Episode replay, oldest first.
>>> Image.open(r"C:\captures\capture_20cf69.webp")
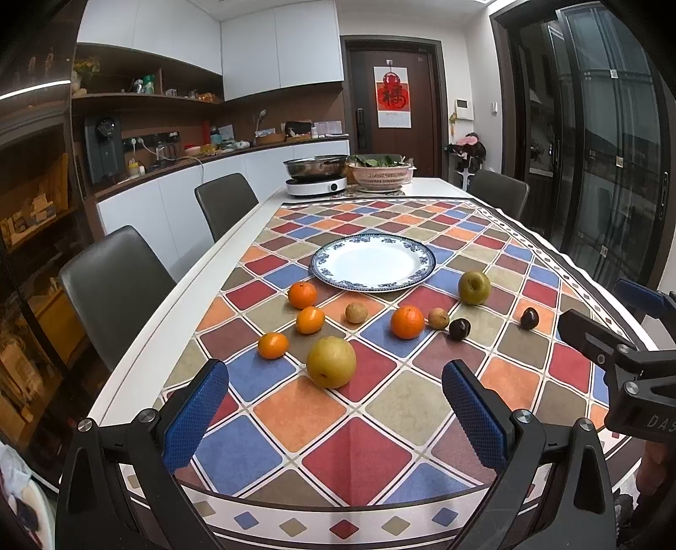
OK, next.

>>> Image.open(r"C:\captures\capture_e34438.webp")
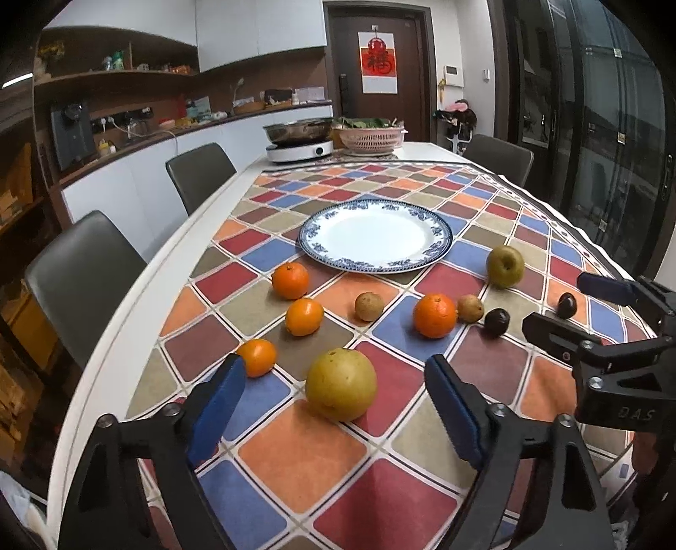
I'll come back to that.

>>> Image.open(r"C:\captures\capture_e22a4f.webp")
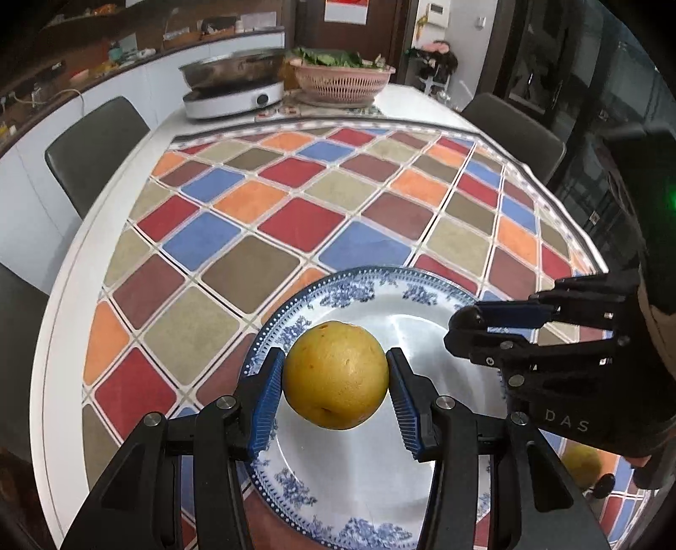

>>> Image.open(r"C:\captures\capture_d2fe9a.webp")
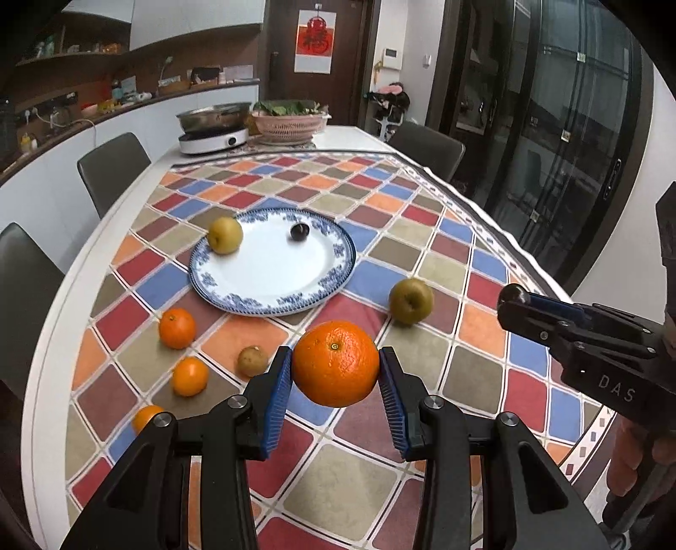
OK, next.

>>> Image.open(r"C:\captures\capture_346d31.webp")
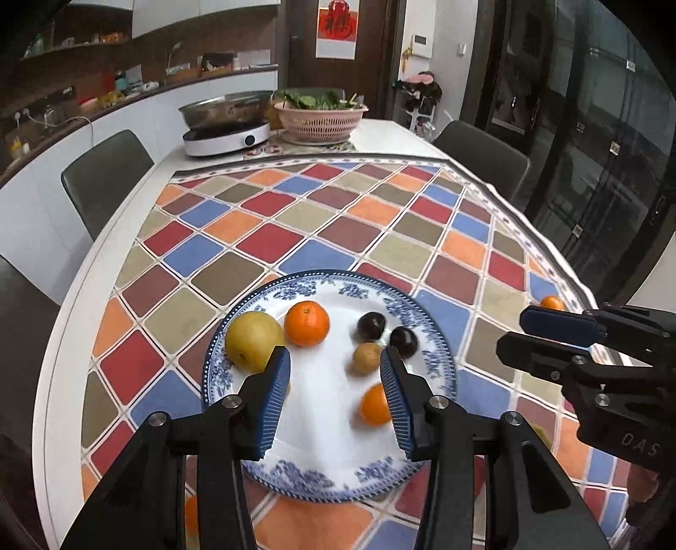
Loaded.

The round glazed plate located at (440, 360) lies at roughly 21.3 cm from the camera.
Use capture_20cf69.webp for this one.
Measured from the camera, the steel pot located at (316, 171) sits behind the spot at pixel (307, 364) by 66.9 cm.
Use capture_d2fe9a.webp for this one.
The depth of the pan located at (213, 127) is 63.0 cm.
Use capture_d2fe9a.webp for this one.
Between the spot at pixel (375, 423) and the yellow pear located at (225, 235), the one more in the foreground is the spot at pixel (375, 423).
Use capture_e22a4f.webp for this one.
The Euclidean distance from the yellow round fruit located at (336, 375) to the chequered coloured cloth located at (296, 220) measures 20.0 cm.
